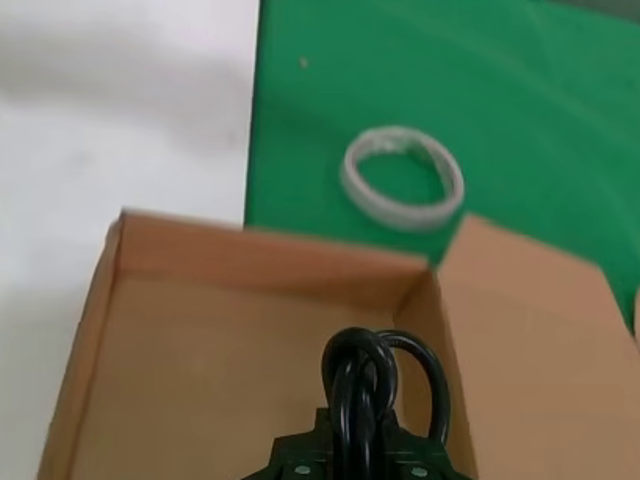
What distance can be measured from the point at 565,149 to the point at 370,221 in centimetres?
22.5

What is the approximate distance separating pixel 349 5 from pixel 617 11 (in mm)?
2212

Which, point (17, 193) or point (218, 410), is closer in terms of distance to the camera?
point (218, 410)

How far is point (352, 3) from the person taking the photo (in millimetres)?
602

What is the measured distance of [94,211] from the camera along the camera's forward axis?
1.259 feet

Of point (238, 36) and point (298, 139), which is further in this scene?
point (238, 36)

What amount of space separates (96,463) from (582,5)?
2.535 m

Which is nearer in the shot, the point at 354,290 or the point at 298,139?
the point at 354,290

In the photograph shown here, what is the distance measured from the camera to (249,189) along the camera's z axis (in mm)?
429

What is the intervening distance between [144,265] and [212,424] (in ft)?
0.314

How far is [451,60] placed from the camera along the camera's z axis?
0.585 metres

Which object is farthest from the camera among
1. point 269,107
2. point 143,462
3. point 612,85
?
point 612,85

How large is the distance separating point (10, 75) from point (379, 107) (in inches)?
11.27

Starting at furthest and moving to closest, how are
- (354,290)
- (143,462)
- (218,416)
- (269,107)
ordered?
(269,107) → (354,290) → (218,416) → (143,462)

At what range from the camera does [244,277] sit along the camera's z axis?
1.185ft

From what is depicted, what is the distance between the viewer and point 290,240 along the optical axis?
13.45 inches

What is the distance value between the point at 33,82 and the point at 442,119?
32.6cm

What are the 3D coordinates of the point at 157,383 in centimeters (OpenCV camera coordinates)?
(-8.5, 7.5, 32.4)

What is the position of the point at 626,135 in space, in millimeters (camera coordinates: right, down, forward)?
(296, -101, 583)

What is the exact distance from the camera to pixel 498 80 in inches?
22.99

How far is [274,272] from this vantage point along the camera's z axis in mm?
360

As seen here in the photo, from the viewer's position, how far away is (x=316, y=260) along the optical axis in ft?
1.155

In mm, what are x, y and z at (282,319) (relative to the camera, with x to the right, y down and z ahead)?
(-22, 47, 367)
